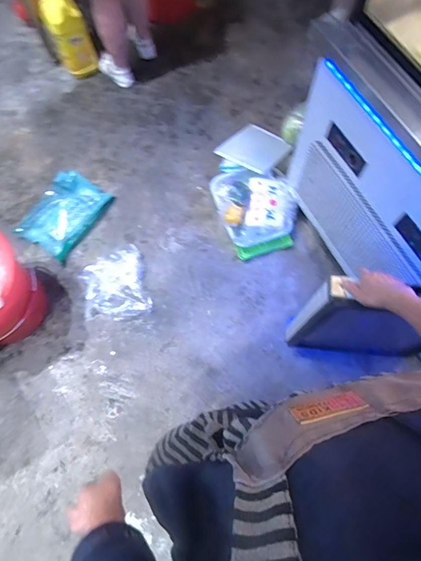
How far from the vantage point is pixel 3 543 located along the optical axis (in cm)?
111.2

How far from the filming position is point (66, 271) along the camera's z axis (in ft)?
4.44

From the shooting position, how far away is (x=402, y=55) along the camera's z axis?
0.73m

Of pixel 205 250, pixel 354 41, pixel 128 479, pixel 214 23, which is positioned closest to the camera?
pixel 354 41

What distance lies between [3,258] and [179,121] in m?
0.87

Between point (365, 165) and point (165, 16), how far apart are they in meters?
1.15

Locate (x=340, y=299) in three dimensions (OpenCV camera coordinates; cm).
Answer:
(24.6, 3.7, 69.4)

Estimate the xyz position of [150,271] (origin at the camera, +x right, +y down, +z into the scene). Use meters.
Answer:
(-0.224, -0.035, 1.366)

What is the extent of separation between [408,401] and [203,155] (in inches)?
54.11

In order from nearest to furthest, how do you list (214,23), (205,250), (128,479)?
(128,479) → (205,250) → (214,23)

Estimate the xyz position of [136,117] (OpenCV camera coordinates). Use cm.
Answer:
(-30.3, -67.1, 150.9)

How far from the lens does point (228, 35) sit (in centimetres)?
155.5

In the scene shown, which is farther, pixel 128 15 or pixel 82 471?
pixel 128 15

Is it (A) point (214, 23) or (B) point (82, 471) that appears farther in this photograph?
(A) point (214, 23)

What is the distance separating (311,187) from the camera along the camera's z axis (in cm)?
115.2

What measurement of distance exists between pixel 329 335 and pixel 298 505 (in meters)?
1.00

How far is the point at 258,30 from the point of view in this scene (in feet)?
4.92

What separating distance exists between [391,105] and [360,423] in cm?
72.1

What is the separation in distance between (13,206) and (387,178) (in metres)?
1.29

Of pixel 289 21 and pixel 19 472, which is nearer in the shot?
pixel 19 472

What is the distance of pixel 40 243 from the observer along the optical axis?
1354 mm

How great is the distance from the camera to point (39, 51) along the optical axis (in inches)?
62.47

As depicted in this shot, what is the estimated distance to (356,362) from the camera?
120.0 cm
